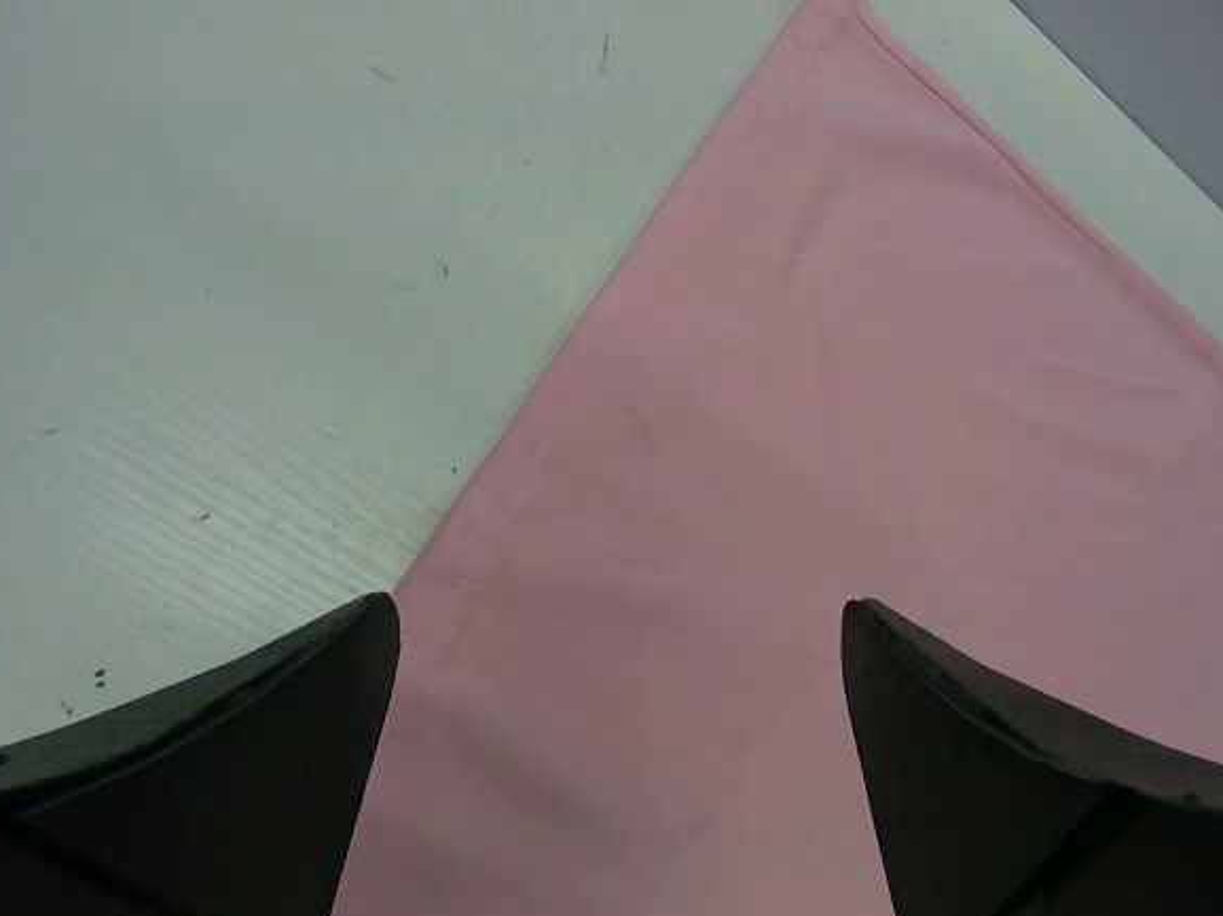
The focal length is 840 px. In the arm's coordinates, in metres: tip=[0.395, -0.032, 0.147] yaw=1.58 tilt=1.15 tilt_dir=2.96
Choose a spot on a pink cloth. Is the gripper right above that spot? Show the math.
Pink cloth: at (868, 369)
Going straight down, the gripper lands at: (479, 651)
Gap right in the picture ≈ 0.151 m
Gap up in the picture ≈ 0.120 m
Picture right, in the arm's axes = (cos(yaw), sin(yaw)) = (cos(1.58), sin(1.58)) = (-0.009, 1.000)
Picture up, in the arm's axes = (-sin(yaw), cos(yaw)) = (-1.000, -0.009)
Move = gap right × picture right + gap up × picture up = 0.151 × (-0.009, 1.000) + 0.120 × (-1.000, -0.009) = (-0.121, 0.150) m
New position = tip + move = (0.395, -0.032) + (-0.121, 0.150) = (0.274, 0.118) m
Distance to move = √((-0.121)² + 0.150²) = 0.193 m
Lined up (within 0.02 m)? 0.193 ≥ 0.02, so no
